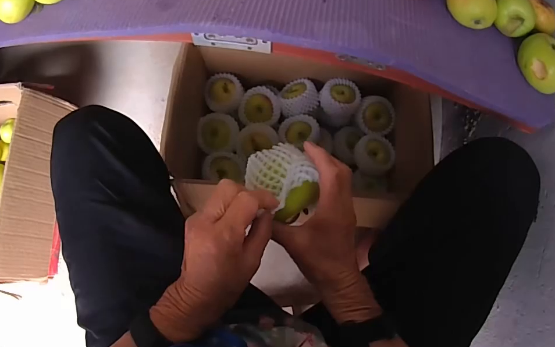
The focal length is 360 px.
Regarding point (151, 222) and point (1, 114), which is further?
point (1, 114)

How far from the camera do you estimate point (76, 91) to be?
833 mm

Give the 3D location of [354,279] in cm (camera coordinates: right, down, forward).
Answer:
(7.6, 10.0, 33.3)

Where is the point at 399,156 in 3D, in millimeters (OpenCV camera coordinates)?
(236, -38, 668)

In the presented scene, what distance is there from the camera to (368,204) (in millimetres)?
676

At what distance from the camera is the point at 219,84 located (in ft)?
2.308

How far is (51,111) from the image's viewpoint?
626 millimetres

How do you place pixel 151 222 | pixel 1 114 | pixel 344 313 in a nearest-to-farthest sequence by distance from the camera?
pixel 344 313, pixel 151 222, pixel 1 114

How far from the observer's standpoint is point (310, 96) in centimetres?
69.6

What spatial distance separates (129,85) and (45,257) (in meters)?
0.470

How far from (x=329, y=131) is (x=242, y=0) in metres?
0.420

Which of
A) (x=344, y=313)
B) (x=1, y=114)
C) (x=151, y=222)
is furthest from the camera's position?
(x=1, y=114)

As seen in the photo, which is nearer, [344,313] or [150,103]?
[344,313]

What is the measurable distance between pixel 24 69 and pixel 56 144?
0.726 meters

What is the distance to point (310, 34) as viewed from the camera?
0.370 metres

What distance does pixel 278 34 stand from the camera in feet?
1.219

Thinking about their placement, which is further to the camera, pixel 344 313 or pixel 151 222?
pixel 151 222

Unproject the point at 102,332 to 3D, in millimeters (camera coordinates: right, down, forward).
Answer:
(-191, 169, 330)

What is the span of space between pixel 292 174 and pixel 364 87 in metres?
0.468

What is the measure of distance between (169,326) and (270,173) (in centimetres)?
16.8

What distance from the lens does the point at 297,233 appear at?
33.8cm

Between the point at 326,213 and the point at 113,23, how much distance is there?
1.110 ft

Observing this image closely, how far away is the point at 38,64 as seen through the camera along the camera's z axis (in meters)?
0.846
